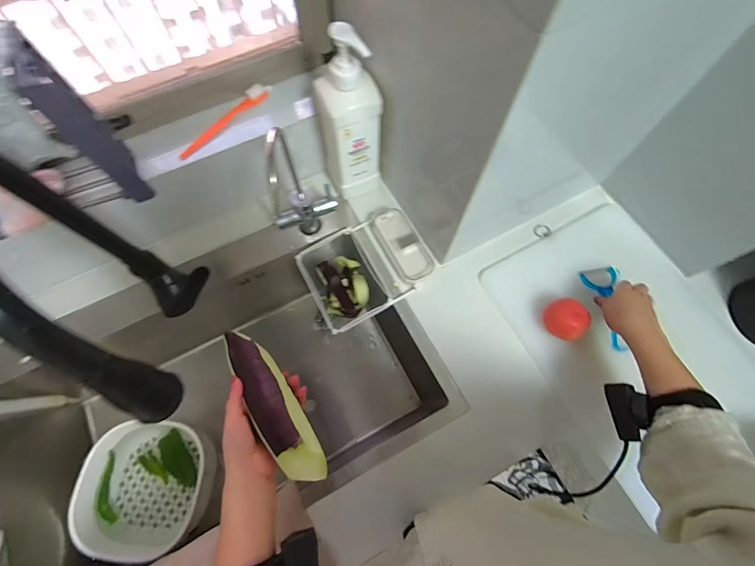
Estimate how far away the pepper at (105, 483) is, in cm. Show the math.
Edges: (109, 451), (112, 524)
Real span ≈ 12.2 cm
Apparent span = √((112 - 109)² + (524 - 451)²) = 73 px
Focal length ≈ 360 px
Distance from the camera = focal length · real span / apparent span = 360 · 12.2 / 73 = 60.2 cm
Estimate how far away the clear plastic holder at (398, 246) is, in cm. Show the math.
Edges: (381, 210), (422, 279)
Real span ≈ 14.1 cm
Apparent span = √((422 - 381)² + (279 - 210)²) = 80 px
Distance from the camera = focal length · real span / apparent span = 360 · 14.1 / 80 = 63.5 cm
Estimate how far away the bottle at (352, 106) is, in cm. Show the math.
Edges: (332, 22), (364, 182)
Real span ≈ 24.3 cm
Apparent span = √((364 - 332)² + (182 - 22)²) = 163 px
Distance from the camera = focal length · real span / apparent span = 360 · 24.3 / 163 = 53.7 cm
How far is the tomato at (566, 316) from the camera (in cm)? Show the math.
Edges: (541, 319), (591, 319)
Real span ≈ 7.7 cm
Apparent span = 591 - 541 = 50 px
Distance from the camera = focal length · real span / apparent span = 360 · 7.7 / 50 = 55.4 cm
